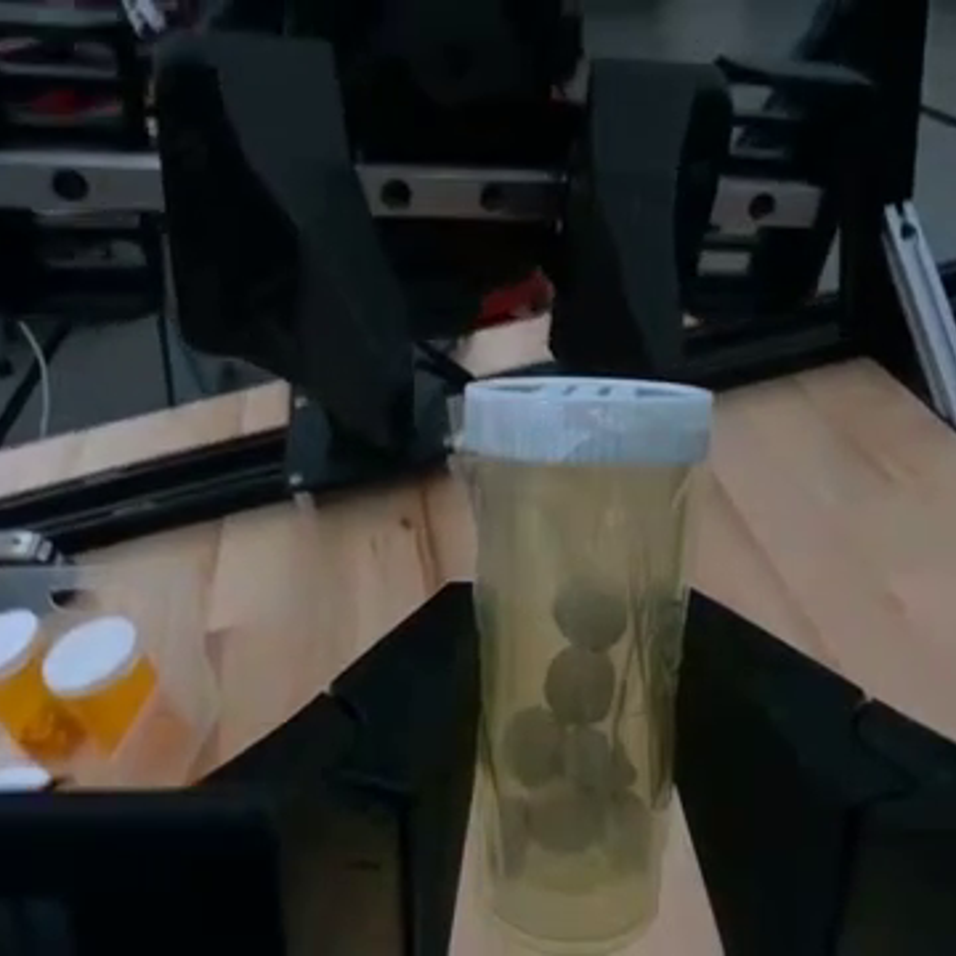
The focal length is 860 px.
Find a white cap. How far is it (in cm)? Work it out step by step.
Pixel: (537, 420)
Edges: (463, 420), (710, 420)
Span in pixels = 710 - 463 = 247 px
Actual span ~ 2.6 cm
Distance from the camera = focal length * actual span / span in pixels = 860 * 2.6 / 247 = 9.1 cm
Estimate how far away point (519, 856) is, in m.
0.095
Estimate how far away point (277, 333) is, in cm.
15.4
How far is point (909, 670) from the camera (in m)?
0.399
